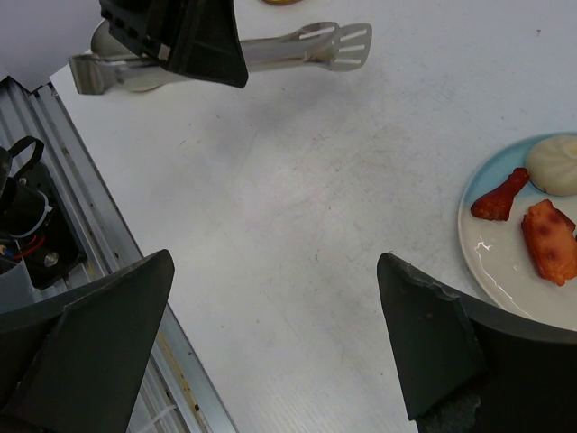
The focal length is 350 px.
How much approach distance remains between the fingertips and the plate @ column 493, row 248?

10.8 cm.

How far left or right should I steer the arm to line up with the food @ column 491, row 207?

Right: 19.1 cm.

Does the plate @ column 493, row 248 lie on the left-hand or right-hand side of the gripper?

Right.

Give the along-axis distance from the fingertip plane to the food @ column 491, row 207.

13.3 cm.

